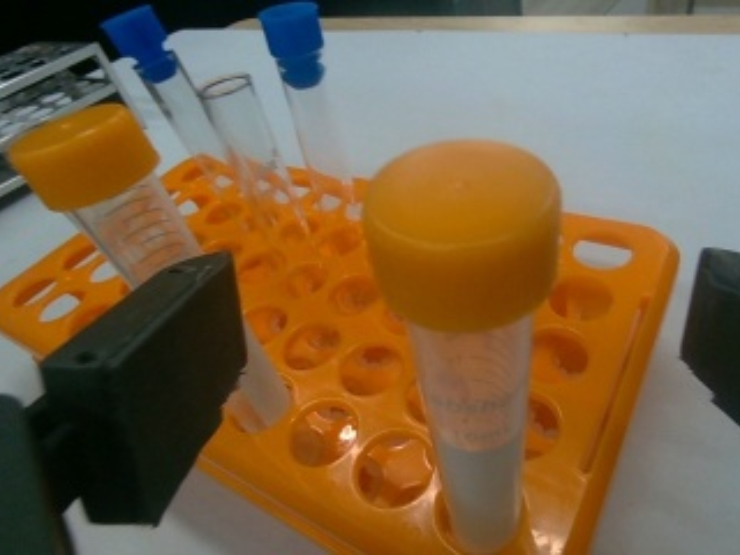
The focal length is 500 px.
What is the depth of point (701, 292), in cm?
8.1
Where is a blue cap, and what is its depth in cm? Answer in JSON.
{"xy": [137, 33], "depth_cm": 15.6}
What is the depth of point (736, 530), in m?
0.137
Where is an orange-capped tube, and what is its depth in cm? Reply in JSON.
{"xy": [500, 227], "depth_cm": 4.8}
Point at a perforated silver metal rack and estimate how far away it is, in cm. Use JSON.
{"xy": [52, 77], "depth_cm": 40.0}
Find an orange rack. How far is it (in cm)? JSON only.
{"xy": [334, 468], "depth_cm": 12.2}
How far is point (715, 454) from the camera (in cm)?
15.4
